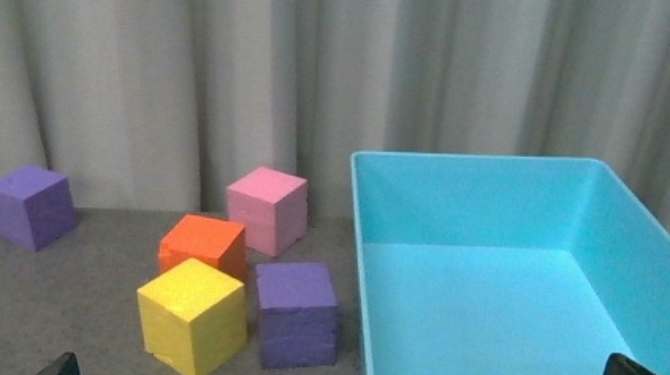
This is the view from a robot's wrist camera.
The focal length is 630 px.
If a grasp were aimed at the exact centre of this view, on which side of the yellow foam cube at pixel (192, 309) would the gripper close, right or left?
right
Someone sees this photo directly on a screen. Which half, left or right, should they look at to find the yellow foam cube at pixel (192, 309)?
left
